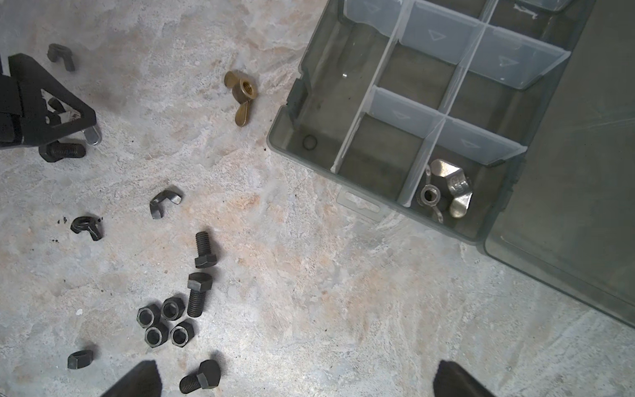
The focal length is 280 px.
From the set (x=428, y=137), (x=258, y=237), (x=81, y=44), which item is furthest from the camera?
(x=81, y=44)

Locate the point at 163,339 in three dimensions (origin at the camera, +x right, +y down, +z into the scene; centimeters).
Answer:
(-16.7, 14.3, 28.7)

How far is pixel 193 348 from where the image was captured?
0.959ft

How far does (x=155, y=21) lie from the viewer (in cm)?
33.2

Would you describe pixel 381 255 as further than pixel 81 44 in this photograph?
No

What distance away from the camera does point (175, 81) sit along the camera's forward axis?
32.3 centimetres

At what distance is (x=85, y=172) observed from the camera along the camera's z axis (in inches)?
12.65

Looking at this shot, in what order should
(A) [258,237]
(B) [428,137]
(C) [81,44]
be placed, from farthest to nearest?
1. (C) [81,44]
2. (A) [258,237]
3. (B) [428,137]

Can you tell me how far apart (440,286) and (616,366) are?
15.9cm

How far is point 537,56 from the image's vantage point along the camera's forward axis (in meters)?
0.245

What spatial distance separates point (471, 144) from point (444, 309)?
0.478 feet

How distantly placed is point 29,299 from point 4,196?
0.126 meters

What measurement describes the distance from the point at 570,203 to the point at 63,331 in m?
0.552

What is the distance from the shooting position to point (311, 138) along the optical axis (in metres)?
0.303

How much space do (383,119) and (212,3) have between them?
233 mm

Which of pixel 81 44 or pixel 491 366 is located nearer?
pixel 491 366

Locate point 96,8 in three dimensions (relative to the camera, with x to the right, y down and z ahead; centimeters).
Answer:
(-27.2, -21.8, 33.9)

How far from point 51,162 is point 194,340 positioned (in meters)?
0.258

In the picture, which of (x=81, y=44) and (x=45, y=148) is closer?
(x=45, y=148)

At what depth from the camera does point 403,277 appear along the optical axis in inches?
11.20

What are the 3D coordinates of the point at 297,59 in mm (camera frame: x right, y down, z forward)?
(-24, -139, 314)

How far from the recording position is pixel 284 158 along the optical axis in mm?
304

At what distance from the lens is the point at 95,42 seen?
0.336 m
